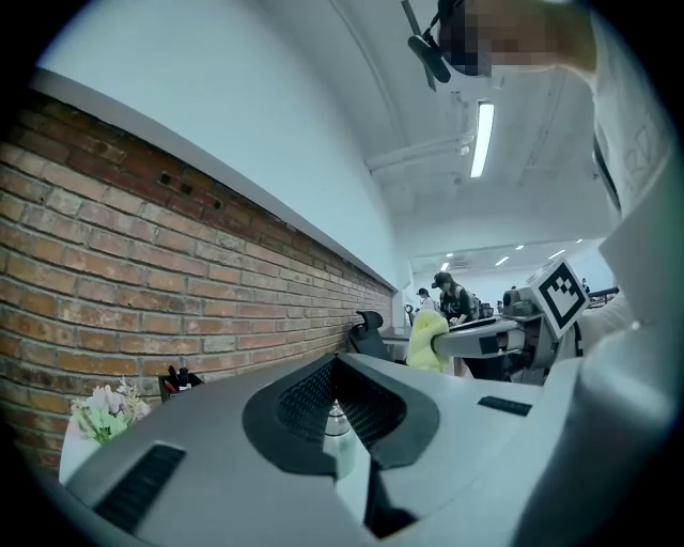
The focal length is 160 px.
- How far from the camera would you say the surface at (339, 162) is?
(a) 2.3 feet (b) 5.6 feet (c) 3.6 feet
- c
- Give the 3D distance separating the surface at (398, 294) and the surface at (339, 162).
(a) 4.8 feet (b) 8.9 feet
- b
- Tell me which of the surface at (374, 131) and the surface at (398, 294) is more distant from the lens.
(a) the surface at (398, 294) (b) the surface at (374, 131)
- a
